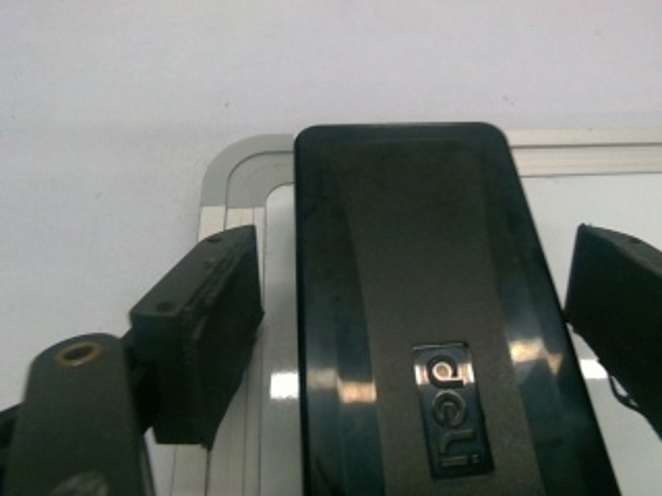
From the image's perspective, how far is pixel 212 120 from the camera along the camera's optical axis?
6.18 inches

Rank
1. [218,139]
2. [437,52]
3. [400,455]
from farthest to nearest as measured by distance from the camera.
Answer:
[437,52]
[218,139]
[400,455]

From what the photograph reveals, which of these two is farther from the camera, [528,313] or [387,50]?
[387,50]

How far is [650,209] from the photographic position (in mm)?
125

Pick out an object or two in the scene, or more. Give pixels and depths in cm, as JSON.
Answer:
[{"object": "whiteboard", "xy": [654, 218], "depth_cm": 12.4}, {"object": "glossy black rectangular board eraser", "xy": [427, 311], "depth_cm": 7.3}]

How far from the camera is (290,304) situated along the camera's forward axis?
106 millimetres

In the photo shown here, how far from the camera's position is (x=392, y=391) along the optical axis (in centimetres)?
6.8

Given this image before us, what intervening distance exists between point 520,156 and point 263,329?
0.300 ft

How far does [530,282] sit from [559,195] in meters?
0.065

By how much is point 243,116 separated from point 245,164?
1.34 inches

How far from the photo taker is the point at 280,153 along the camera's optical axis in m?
0.133

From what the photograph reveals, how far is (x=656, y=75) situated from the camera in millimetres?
167

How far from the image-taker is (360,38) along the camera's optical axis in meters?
0.178

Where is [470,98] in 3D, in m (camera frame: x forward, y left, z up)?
(0.161, -0.052, 0.055)

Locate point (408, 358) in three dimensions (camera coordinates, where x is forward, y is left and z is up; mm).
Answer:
(70, -12, -17)

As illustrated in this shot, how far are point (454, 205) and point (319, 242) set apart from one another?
0.026 metres

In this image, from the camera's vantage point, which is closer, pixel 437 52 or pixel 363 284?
pixel 363 284

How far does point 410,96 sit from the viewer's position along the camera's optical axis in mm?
162
